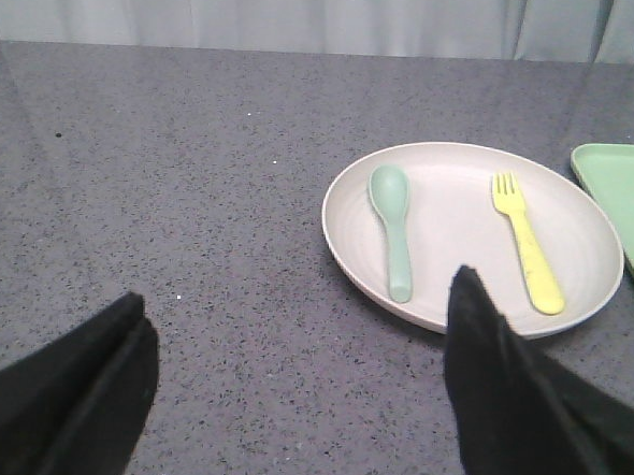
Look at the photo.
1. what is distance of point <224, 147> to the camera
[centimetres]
54.3
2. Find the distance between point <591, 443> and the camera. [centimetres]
7.1
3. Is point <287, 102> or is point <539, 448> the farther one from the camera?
point <287, 102>
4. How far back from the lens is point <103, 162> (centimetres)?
51.8
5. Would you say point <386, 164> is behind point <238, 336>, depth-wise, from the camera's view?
yes
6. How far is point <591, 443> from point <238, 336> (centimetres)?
30.8
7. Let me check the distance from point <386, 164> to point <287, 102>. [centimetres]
19.6
